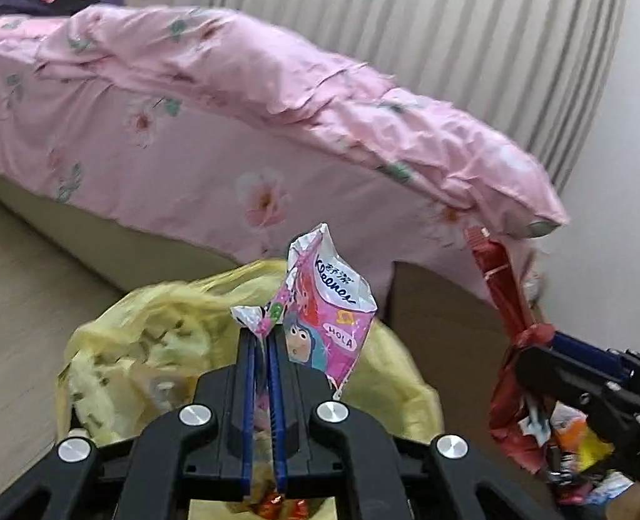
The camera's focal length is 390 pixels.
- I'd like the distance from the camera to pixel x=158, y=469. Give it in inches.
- 2.4 inches
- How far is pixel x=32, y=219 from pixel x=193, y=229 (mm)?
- 624 millimeters
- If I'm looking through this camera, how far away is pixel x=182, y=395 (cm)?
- 22.6 centimeters
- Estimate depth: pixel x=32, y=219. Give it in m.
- 0.910 meters
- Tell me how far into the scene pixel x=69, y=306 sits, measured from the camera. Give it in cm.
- 82.3 centimeters
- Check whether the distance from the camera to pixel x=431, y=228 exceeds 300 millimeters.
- yes
